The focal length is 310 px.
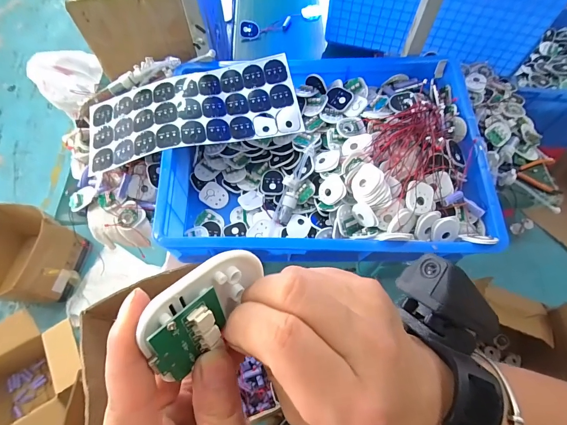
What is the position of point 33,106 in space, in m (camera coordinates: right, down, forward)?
(-1.497, -0.632, 1.868)

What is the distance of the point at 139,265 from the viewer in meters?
1.479

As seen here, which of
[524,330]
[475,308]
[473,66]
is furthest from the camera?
[524,330]

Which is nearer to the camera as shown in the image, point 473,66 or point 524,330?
point 473,66

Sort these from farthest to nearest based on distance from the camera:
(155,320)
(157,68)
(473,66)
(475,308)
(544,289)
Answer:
1. (544,289)
2. (473,66)
3. (157,68)
4. (475,308)
5. (155,320)

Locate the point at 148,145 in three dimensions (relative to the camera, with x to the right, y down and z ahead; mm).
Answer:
(-253, -127, 588)

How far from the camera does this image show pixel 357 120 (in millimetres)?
632

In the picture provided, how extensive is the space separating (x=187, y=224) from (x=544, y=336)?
1.208 metres

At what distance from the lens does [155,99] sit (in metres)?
0.636

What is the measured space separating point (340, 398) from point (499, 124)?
2.734 feet

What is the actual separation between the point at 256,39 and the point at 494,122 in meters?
0.683

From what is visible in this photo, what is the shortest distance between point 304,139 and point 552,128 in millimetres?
902

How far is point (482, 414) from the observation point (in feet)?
0.497

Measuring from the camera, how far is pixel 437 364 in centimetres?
16.0

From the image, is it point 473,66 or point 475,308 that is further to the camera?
point 473,66

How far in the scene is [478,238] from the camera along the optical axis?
21.12 inches

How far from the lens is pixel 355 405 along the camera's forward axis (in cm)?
10.4

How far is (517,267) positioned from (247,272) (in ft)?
5.649

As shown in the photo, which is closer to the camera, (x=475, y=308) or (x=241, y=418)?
(x=241, y=418)

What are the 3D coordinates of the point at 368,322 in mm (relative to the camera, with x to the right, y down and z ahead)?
(33, 43, 122)

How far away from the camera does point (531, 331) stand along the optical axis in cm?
104.6

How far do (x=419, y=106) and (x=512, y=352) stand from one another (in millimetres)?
1107

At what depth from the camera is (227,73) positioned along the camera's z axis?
66.2 cm
